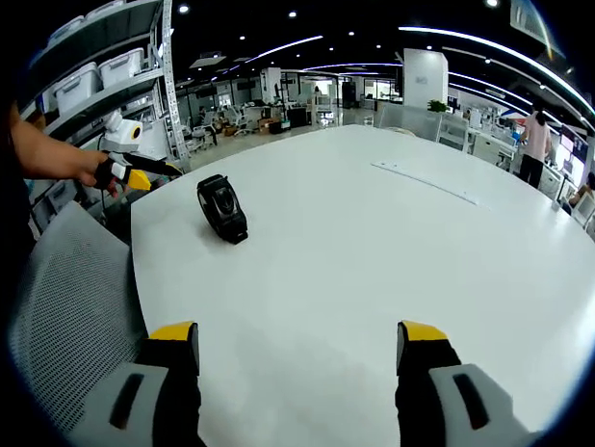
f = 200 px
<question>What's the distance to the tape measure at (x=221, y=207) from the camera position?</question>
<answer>approximately 0.27 metres</answer>
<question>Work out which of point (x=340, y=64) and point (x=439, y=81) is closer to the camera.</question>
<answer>point (x=439, y=81)</answer>
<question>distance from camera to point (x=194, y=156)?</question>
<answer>approximately 3.68 metres</answer>
